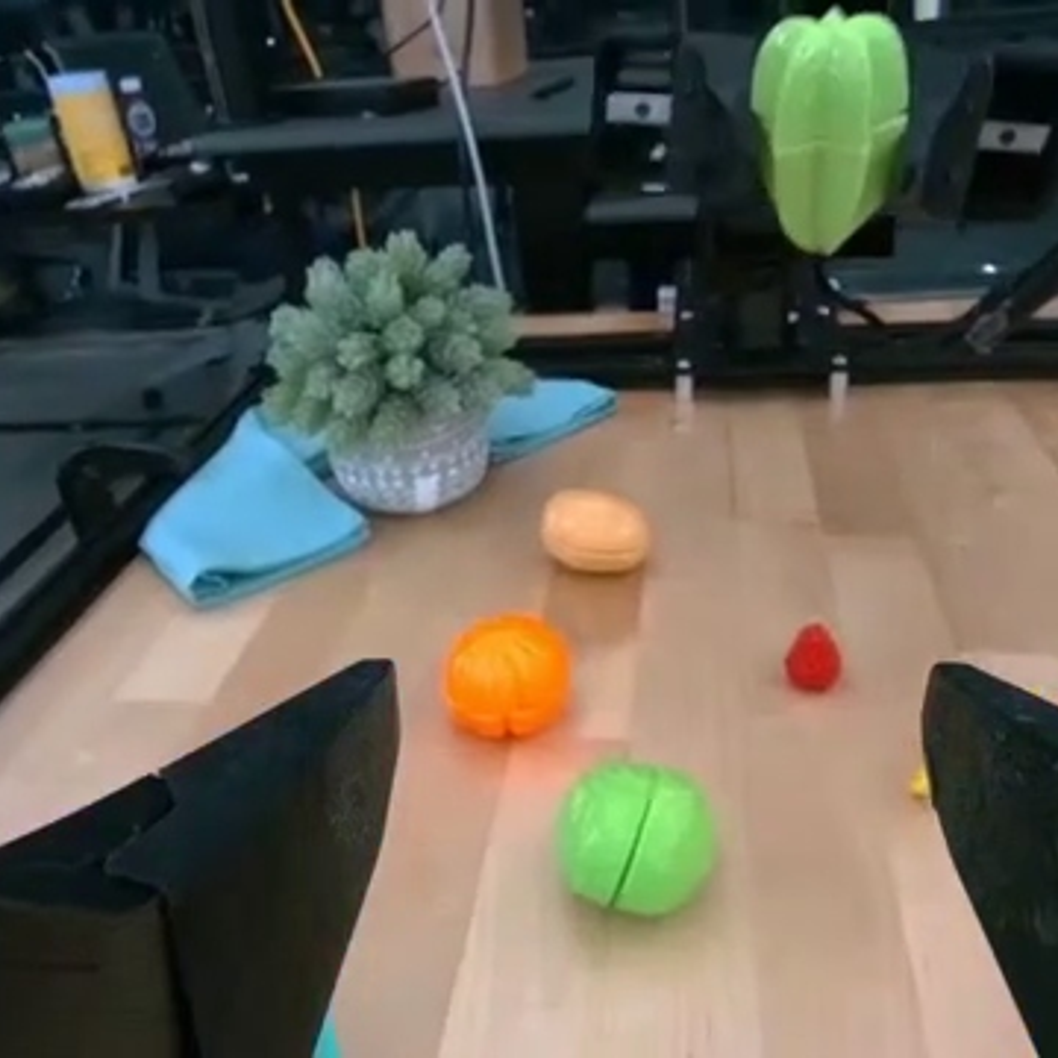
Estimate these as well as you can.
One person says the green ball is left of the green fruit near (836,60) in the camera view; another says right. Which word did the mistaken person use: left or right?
Right.
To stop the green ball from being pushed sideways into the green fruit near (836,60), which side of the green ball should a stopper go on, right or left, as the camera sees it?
Right.
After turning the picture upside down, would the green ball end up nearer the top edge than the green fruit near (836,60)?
Yes.
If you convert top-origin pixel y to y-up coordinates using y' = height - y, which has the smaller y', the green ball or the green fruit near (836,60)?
The green ball.
